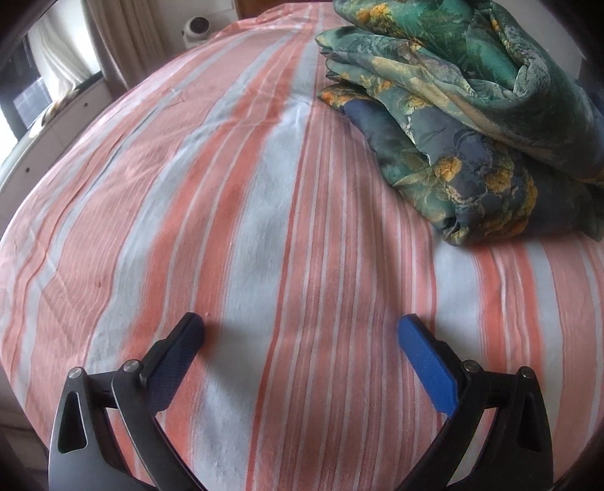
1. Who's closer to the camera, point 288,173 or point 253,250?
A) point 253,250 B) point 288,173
A
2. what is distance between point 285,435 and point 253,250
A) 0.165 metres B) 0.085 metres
B
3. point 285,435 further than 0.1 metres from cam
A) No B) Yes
A
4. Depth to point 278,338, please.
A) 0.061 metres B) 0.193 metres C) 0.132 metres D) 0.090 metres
D
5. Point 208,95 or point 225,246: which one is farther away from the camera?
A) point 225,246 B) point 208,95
B
